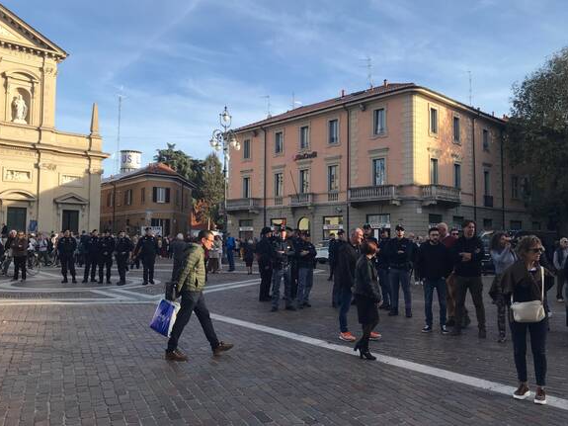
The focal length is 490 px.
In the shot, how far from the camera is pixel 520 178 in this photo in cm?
4275

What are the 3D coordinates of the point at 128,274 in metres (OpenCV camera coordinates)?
(-6.51, 2.57, 20.75)

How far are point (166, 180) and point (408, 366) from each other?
52689 mm

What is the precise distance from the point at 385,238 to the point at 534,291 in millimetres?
6063

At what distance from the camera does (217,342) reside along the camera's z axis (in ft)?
22.2

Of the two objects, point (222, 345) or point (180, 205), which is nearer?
point (222, 345)

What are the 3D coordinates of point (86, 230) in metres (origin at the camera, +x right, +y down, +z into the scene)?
(-17.23, 1.55, 43.16)

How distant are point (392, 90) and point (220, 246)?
17.9 meters

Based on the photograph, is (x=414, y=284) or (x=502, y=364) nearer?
(x=502, y=364)

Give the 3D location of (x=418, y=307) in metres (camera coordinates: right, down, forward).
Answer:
(3.19, 2.25, 11.67)

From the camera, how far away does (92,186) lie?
1720 inches

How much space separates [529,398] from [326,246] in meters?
25.0

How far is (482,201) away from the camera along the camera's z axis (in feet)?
128

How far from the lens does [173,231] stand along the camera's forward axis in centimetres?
5746

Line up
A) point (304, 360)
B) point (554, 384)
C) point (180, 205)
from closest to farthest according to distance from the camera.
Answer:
1. point (554, 384)
2. point (304, 360)
3. point (180, 205)

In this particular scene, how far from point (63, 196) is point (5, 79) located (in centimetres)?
1017

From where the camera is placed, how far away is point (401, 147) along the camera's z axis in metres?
34.1

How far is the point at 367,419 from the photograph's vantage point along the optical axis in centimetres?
444

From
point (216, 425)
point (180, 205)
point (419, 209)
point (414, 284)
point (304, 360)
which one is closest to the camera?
point (216, 425)

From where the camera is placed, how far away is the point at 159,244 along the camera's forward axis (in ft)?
115

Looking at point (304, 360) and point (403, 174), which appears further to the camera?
point (403, 174)

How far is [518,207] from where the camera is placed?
4263cm

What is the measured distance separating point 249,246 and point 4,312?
506 inches
